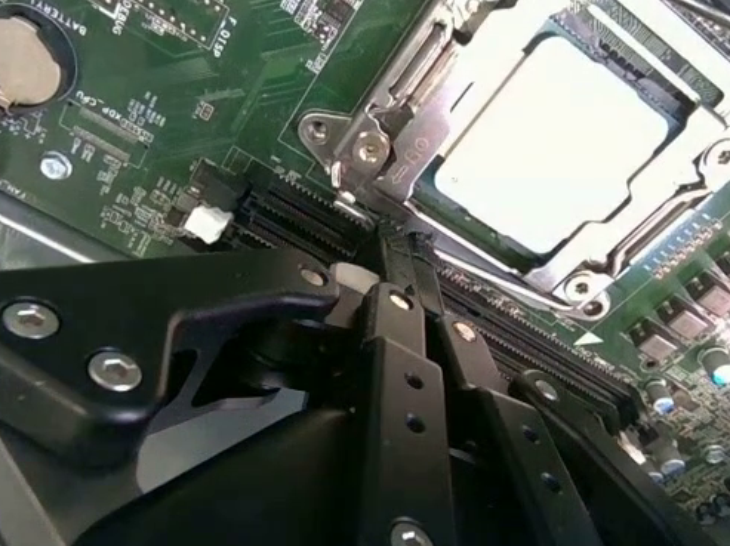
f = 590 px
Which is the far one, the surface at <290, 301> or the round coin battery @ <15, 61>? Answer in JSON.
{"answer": "round coin battery @ <15, 61>"}

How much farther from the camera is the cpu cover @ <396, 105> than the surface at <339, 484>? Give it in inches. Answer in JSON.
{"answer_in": 2.4}

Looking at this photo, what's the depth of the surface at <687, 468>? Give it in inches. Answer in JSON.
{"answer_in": 8.3}

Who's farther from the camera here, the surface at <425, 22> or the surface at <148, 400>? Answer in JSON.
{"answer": "surface at <425, 22>"}

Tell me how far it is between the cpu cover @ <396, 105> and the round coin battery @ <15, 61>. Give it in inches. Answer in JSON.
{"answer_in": 3.4}

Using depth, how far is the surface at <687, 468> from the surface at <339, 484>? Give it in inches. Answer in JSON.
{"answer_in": 7.4}

